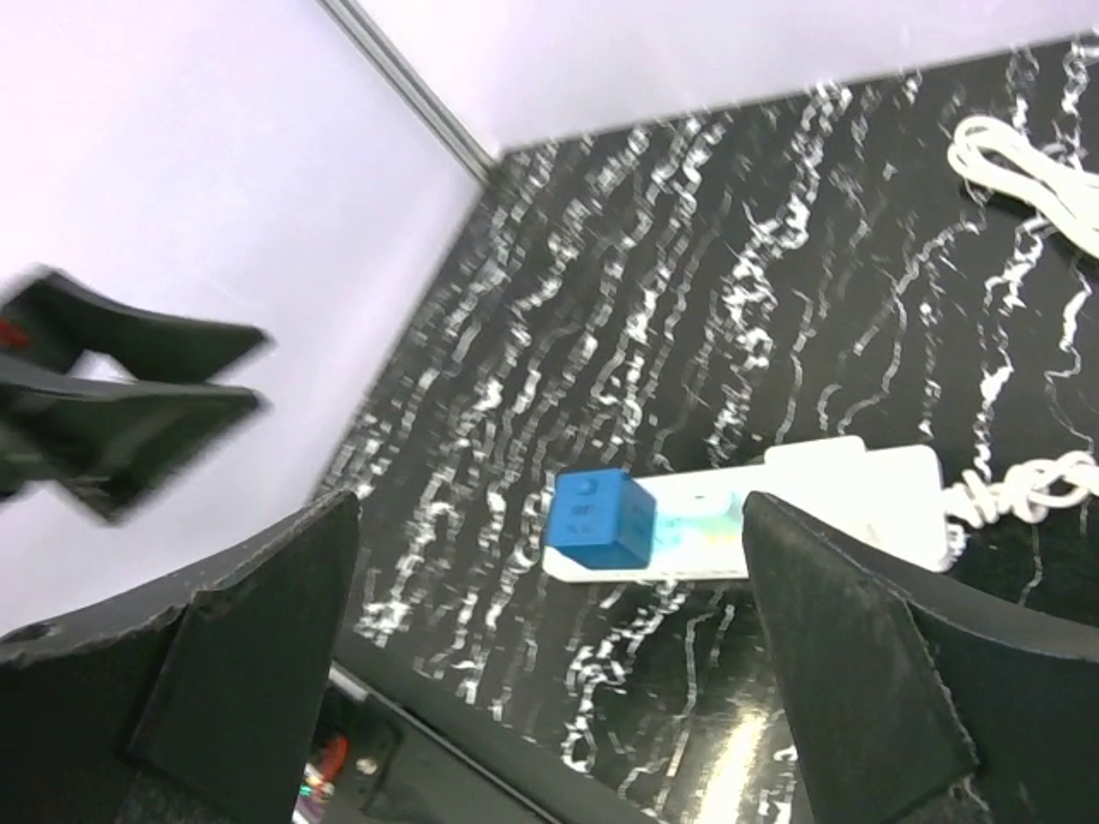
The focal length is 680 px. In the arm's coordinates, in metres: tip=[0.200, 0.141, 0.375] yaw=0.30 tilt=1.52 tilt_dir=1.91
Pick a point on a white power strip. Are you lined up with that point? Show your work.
White power strip: at (880, 496)
Going straight down, the gripper lands at: (895, 755)
Gap right in the image: about 0.038 m, ignoring height (the point only appears left of the landing spot because of the viewpoint)
Gap up in the image: about 0.147 m
Image right, in the arm's axes = (cos(yaw), sin(yaw)) = (cos(0.30), sin(0.30)) = (0.955, 0.296)
Image up, in the arm's axes = (-sin(yaw), cos(yaw)) = (-0.296, 0.955)
Move = gap right * image right + gap up * image up = 0.038 * (0.955, 0.296) + 0.147 * (-0.296, 0.955) = (-0.007, 0.152) m
New position = tip + move = (0.200, 0.141) + (-0.007, 0.152) = (0.193, 0.293) m
Length of the move = sqrt((-0.007)^2 + 0.152^2) = 0.152 m
Lined up (within 0.02 m)? 0.152 >= 0.02, so no
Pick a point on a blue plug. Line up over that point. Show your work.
Blue plug: at (601, 524)
Going straight down, the gripper lands at: (895, 755)
Gap right in the image: about -0.138 m
Gap up in the image: about 0.153 m
Image right, in the arm's axes = (cos(yaw), sin(yaw)) = (cos(0.30), sin(0.30)) = (0.955, 0.296)
Image up, in the arm's axes = (-sin(yaw), cos(yaw)) = (-0.296, 0.955)
Move = gap right * image right + gap up * image up = -0.138 * (0.955, 0.296) + 0.153 * (-0.296, 0.955) = (-0.177, 0.105) m
New position = tip + move = (0.200, 0.141) + (-0.177, 0.105) = (0.023, 0.246) m
Length of the move = sqrt((-0.177)^2 + 0.105^2) = 0.206 m
Lined up already (within 0.02 m)? 0.206 >= 0.02, so no
